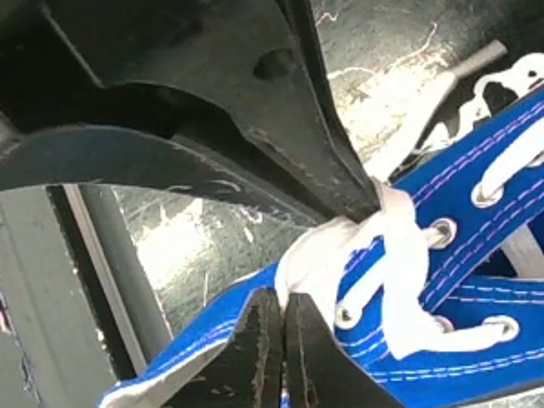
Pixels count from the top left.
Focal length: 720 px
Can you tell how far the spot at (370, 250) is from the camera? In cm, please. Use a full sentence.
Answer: The spot at (370, 250) lies at roughly 19.1 cm from the camera.
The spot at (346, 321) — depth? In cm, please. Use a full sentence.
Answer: The spot at (346, 321) has a depth from the camera of 19.9 cm.
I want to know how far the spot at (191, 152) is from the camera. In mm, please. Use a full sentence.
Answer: Measured from the camera, the spot at (191, 152) is 140 mm away.
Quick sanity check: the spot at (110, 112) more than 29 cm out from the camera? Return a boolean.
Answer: False
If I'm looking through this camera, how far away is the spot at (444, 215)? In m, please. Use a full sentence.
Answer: Looking through the camera, the spot at (444, 215) is about 0.193 m away.
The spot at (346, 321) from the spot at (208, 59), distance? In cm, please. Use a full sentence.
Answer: The distance of the spot at (346, 321) from the spot at (208, 59) is about 11.0 cm.
